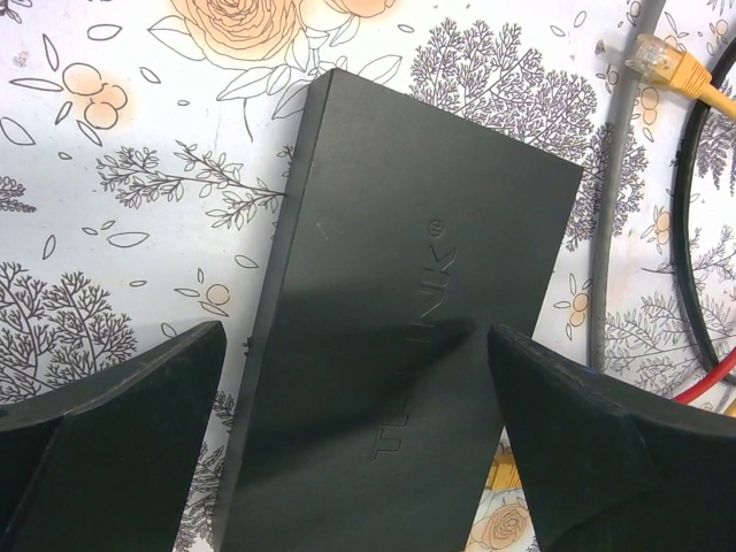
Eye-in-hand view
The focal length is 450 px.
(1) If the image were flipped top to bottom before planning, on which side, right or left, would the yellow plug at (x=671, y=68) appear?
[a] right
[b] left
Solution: [a] right
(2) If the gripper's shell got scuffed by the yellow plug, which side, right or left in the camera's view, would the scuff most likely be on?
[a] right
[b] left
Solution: [a] right
